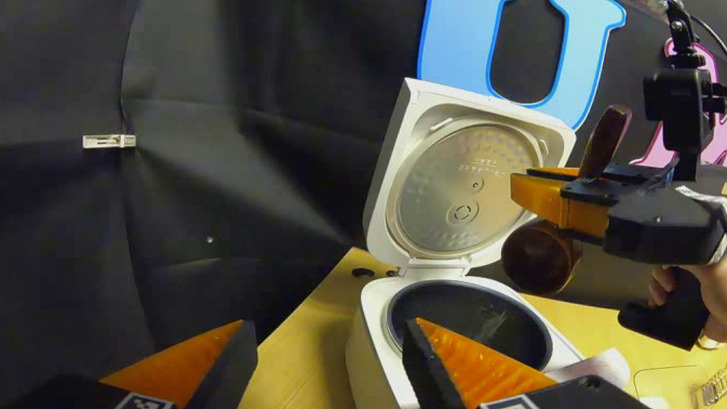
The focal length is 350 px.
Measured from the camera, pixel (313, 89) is 524 mm away.
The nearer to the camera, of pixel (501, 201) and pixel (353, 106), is pixel (501, 201).
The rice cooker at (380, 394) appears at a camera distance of 264 mm.
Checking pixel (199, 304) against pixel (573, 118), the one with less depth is pixel (573, 118).
